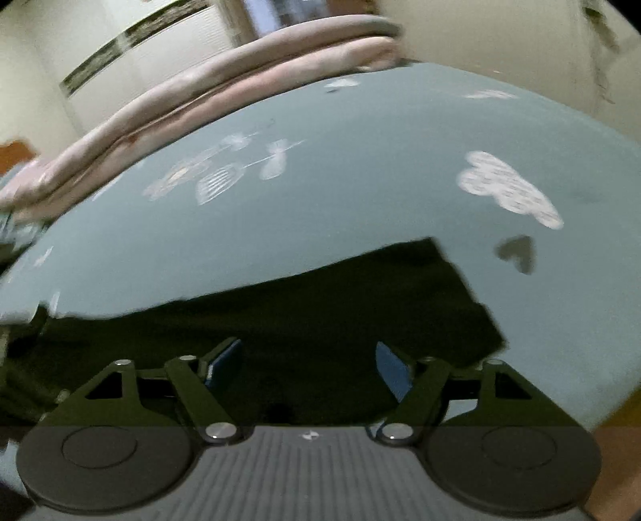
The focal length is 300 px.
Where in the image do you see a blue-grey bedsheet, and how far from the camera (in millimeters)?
[361, 180], 245 millimeters

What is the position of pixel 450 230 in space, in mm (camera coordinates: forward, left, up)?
(192, -97, 32)

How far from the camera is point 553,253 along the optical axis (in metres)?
0.157

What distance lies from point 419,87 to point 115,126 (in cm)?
60.4

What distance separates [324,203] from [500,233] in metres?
0.140

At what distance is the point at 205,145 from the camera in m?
0.394

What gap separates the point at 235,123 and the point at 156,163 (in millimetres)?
147

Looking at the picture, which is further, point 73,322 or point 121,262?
point 121,262

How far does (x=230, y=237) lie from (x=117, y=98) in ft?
8.491

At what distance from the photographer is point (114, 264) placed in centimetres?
27.8

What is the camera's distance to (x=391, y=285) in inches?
6.70

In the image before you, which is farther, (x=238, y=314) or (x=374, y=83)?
(x=374, y=83)

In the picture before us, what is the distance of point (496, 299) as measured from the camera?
0.153 m

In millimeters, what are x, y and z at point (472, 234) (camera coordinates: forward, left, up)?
(186, -112, 29)

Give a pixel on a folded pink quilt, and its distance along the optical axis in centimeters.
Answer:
(240, 84), 53.4 centimeters

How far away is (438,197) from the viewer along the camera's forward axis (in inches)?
8.35

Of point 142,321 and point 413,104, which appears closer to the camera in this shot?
point 142,321

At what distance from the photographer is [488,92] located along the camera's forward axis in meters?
0.306

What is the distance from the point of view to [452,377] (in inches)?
3.04
